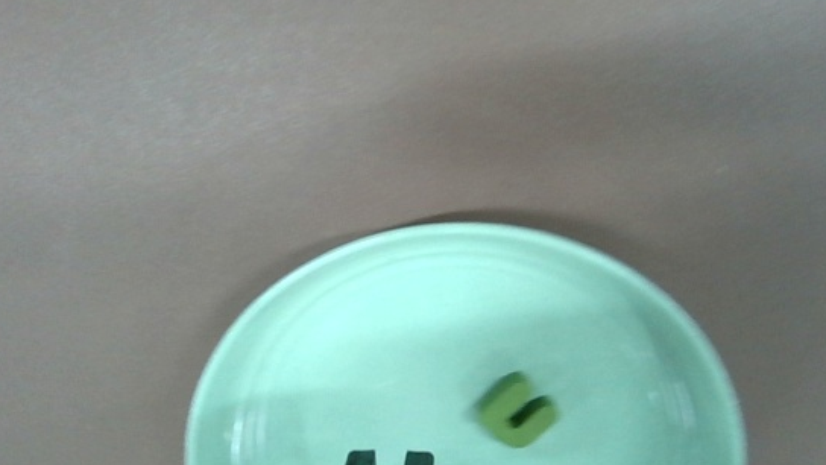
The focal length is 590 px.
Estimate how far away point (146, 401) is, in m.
0.237
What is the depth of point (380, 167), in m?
0.206
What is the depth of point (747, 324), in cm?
22.0
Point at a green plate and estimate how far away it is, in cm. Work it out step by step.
Pixel: (375, 347)
Endpoints: (209, 361), (742, 437)
Size in pixels = sqrt((742 - 209)**2 + (437 - 361)**2) = 538 px
Actual size ~ 18.4 cm
Distance from the camera = focal length * actual size / size in pixels = 590 * 18.4 / 538 = 20.2 cm
